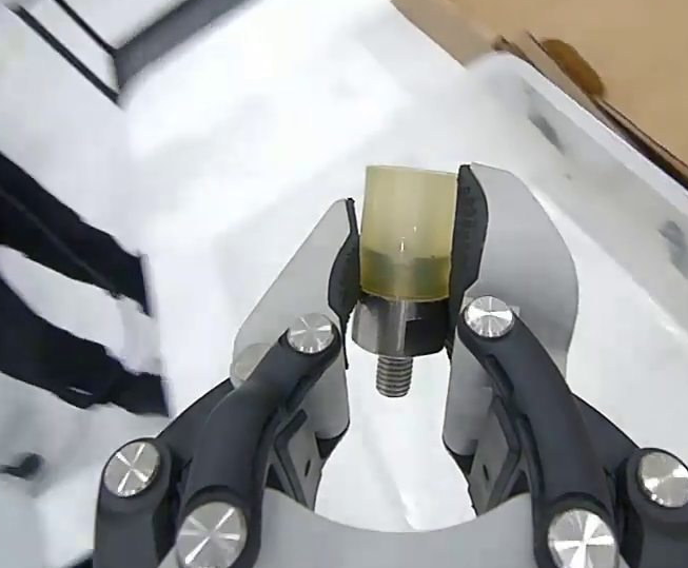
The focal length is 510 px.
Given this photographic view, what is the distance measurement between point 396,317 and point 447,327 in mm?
12

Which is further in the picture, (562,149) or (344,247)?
(562,149)

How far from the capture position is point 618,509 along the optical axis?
0.241 ft

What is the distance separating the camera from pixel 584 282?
0.282 metres

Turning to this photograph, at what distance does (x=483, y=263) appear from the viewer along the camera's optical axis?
9.9 cm

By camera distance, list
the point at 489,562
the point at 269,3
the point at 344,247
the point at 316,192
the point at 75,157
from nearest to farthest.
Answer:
the point at 489,562, the point at 344,247, the point at 316,192, the point at 269,3, the point at 75,157

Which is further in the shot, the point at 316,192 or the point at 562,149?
the point at 316,192

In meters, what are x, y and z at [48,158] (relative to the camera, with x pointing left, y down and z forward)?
(1.208, -0.494, 2.214)

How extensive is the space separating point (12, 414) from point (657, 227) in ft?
5.215

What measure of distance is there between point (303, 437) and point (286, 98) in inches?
17.82

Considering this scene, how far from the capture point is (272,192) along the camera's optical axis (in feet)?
1.463

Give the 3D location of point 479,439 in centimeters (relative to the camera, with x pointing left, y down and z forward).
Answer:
(-2.4, 3.0, 9.5)

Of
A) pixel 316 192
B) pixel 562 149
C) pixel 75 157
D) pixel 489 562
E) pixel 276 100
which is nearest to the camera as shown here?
pixel 489 562

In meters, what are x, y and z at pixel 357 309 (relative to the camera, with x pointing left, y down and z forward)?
(-0.002, 0.008, 0.123)

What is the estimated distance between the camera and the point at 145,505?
0.254ft

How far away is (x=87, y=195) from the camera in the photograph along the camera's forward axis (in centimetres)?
193.1

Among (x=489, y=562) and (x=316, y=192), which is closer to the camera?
(x=489, y=562)

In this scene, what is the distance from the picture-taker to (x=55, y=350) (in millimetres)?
800

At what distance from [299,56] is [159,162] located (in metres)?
0.180

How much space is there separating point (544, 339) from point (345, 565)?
52 mm

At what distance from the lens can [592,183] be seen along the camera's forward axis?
0.839 feet

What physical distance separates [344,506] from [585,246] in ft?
0.660

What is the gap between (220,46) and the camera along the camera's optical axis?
0.602 m
